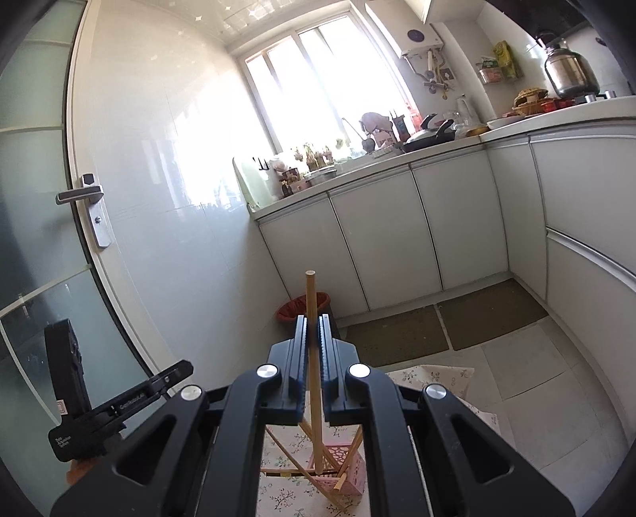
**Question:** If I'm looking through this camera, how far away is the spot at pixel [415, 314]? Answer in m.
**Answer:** approximately 1.18 metres

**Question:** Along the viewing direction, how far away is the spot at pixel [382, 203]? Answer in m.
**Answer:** approximately 1.06 metres

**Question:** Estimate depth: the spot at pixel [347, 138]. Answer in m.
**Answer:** approximately 1.54 metres

